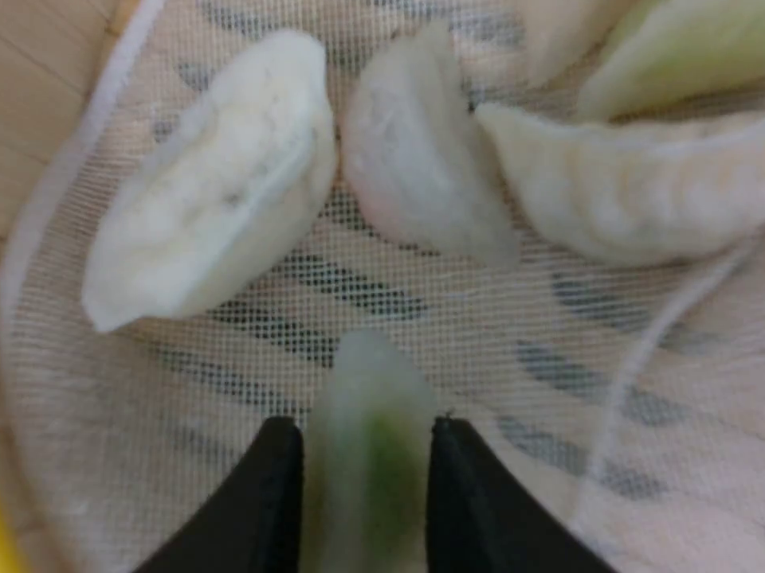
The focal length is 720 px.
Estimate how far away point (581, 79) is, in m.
0.132
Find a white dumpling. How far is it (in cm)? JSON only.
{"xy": [215, 208], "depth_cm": 12.6}
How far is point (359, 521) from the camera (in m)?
0.109
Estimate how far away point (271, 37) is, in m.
0.133
